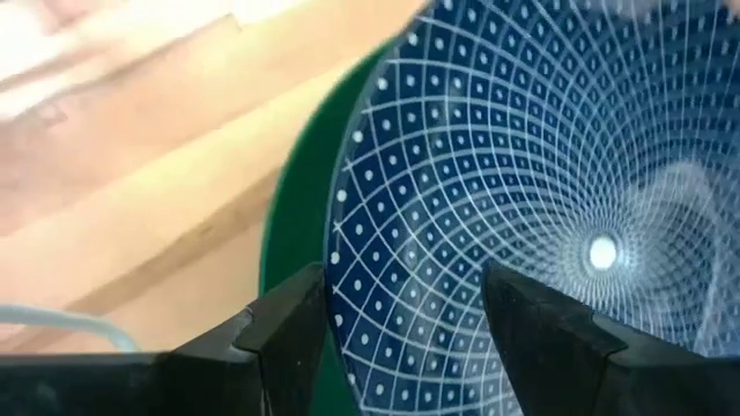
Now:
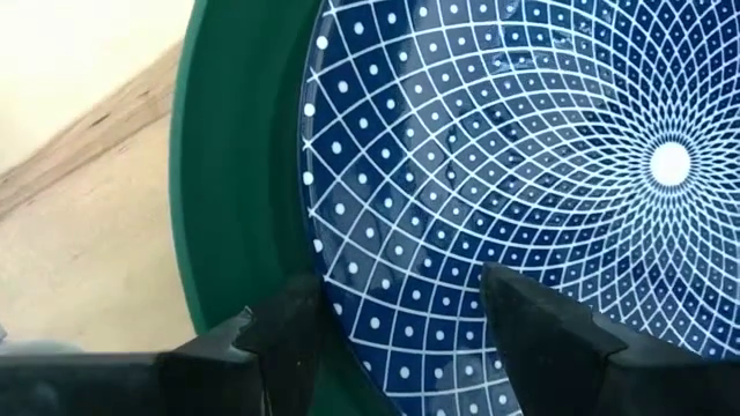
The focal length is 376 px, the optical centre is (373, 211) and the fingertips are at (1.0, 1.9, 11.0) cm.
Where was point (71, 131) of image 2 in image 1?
[187, 236]
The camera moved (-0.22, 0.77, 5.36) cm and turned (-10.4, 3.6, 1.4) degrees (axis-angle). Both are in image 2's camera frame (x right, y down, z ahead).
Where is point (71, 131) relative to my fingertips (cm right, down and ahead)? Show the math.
Same point in image 1: (187, 236)
Lens distortion: small
Without the rotation = (187, 236) rotated by (10.4, -3.6, -1.4) degrees = (156, 172)
Shift in x = 156 - 71 = 85 px
Pixels from centre = 156 - 373 = -217 px
Depth = (focal length * move right - pixels from centre * move ahead) / shift = (376 * (-0.22) - (-217) * 5.36) / 85 = (-82.72 - (-1163.12)) / 85 = 1080.4 / 85 = 12.7 cm
Right of the camera ~ -10.4 cm
Down from the camera ~ -2.7 cm
From the fingertips = (right, down, depth) - fingertips = (-10.4, -2.7, 12.7) - (1.0, 1.9, 11.0) = (-11.4, -4.6, 1.7) cm
Between the fingers? no
